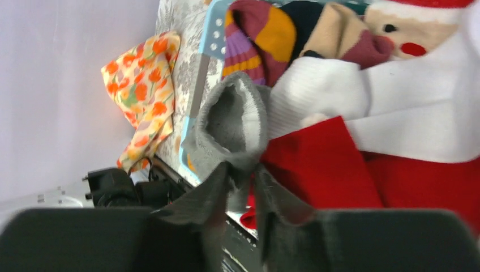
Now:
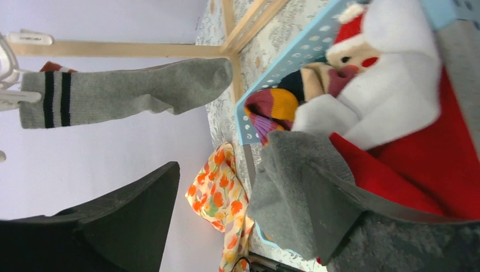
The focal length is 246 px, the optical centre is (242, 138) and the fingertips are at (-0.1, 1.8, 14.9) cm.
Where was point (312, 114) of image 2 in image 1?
[321, 74]
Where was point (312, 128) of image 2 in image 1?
[309, 90]
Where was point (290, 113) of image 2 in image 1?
[280, 49]
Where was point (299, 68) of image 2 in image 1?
[323, 3]
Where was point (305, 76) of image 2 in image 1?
[328, 19]
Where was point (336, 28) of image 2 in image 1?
out of view
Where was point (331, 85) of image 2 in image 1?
[352, 50]
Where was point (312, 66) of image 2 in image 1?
[342, 10]
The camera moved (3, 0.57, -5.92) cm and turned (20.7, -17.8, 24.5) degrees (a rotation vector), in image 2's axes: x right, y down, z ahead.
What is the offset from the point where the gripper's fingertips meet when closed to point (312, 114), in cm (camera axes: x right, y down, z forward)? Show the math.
Match in image 1: (321, 74)
Lens distortion: small
Corrected for the turn = (321, 74) rotated by (-20.7, 17.8, -24.5) degrees = (389, 113)
Parallax in x = 389 - 312 = 77 px
Pixels from centre = 389 - 242 = 147 px
Depth = (focal length * move right - pixels from centre * move ahead) / parallax = (246 * 3 - 147 * (-5.92)) / 77 = (738 - (-870.24)) / 77 = 1608.24 / 77 = 20.9 cm
Right of the camera = (x - centre x) * depth / focal length = (312 - 242) * 20.9 / 246 = 5.9 cm
Down from the camera = (y - centre y) * depth / focal length = (114 - 138) * 20.9 / 246 = -2.0 cm
From the fingertips = (right, down, depth) - fingertips = (5.9, -2.0, 20.9) - (-0.1, 1.8, 14.9) = (6.0, -3.8, 6.0) cm
Between the fingers? no
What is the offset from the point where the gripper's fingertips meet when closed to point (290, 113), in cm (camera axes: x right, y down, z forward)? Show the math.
Match in image 1: (280, 49)
Lens distortion: small
Corrected for the turn = (280, 49) rotated by (-20.7, 17.8, -24.5) degrees = (334, 112)
Parallax in x = 334 - 290 = 44 px
Pixels from centre = 334 - 242 = 92 px
Depth = (focal length * move right - pixels from centre * move ahead) / parallax = (246 * 3 - 92 * (-5.92)) / 44 = (738 - (-544.64)) / 44 = 1282.64 / 44 = 29.2 cm
Right of the camera = (x - centre x) * depth / focal length = (290 - 242) * 29.2 / 246 = 5.7 cm
Down from the camera = (y - centre y) * depth / focal length = (113 - 138) * 29.2 / 246 = -3.0 cm
From the fingertips = (right, down, depth) - fingertips = (5.7, -3.0, 29.2) - (-0.1, 1.8, 14.9) = (5.8, -4.8, 14.3) cm
Between the fingers? no
